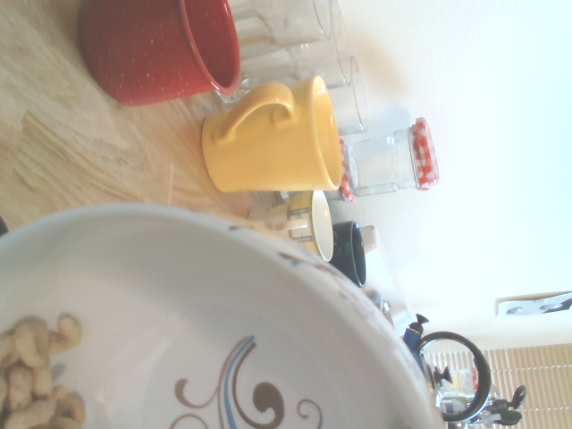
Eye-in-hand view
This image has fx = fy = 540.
Input: Is the point at (102, 19) nearer to the camera than the point at (407, 69), or the other way round?
Output: The point at (102, 19)
Input: Is the point at (48, 192) nearer to the camera than the point at (474, 167), or the other way round?
Output: The point at (48, 192)
Input: Is the point at (51, 44) nearer to the camera than the point at (452, 248), or the other way round?
Output: The point at (51, 44)
Input: The point at (23, 70) is how far from the camera?
Output: 29.6 cm
Input: In three-dimensional space, how far apart are the point at (48, 192) and the point at (102, 19)?
Output: 11.7 cm
